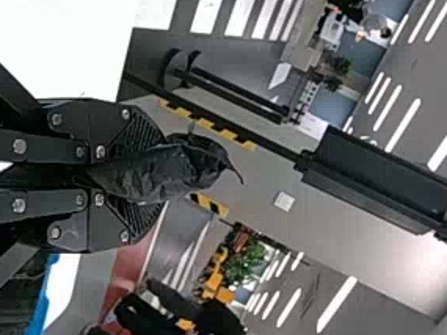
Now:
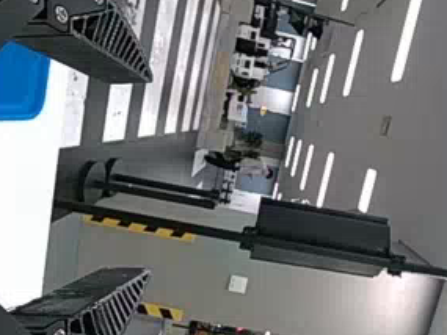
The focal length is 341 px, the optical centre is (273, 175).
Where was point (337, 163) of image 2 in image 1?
[421, 112]
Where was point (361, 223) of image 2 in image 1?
[424, 179]
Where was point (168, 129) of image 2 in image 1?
[256, 33]
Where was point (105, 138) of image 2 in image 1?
[193, 28]
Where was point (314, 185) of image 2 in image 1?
[389, 129]
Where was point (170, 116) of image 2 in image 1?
[261, 20]
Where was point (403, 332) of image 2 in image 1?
[432, 293]
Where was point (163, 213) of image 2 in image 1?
[232, 117]
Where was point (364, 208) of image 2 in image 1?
[434, 166]
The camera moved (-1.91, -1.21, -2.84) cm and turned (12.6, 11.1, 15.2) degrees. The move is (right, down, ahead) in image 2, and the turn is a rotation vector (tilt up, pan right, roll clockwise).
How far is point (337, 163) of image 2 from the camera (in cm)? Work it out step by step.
In image 1: (421, 112)
Lens distortion: small
Corrected for the turn = (421, 112) rotated by (-12.6, -11.1, -15.2) degrees = (336, 163)
Disparity in x = 336 - 337 = -1 px, too small to triangulate
Depth ≈ 613.7 cm
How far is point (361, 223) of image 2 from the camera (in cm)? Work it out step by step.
In image 1: (424, 179)
Lens distortion: small
Corrected for the turn = (424, 179) rotated by (-12.6, -11.1, -15.2) degrees = (358, 222)
Disparity in x = 358 - 361 = -3 px, too small to triangulate
Depth ≈ 178.8 cm
